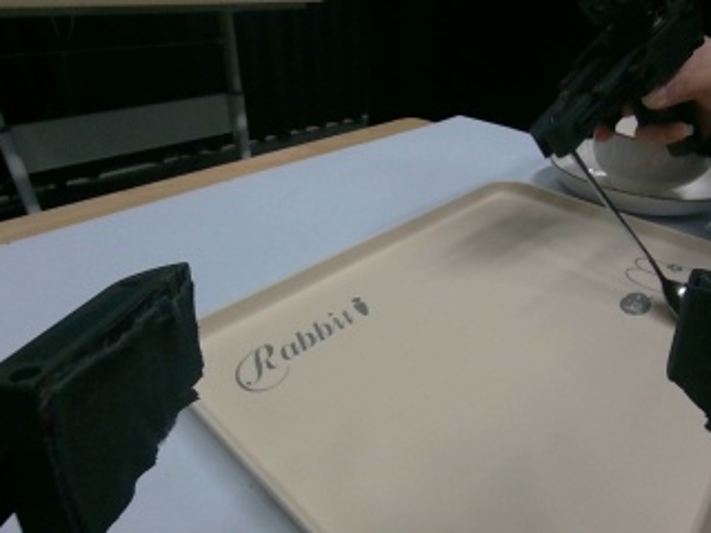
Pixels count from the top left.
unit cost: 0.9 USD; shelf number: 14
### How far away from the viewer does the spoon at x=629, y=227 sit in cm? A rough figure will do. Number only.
39

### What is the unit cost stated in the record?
The stated unit cost is 0.9 USD.

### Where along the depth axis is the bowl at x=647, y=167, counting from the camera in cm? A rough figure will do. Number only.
41

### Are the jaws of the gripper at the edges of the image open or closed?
The gripper's jaws are open.

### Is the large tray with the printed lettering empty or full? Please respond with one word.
Empty

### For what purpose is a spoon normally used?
A spoon is normally used for eating, stirring or serving food.

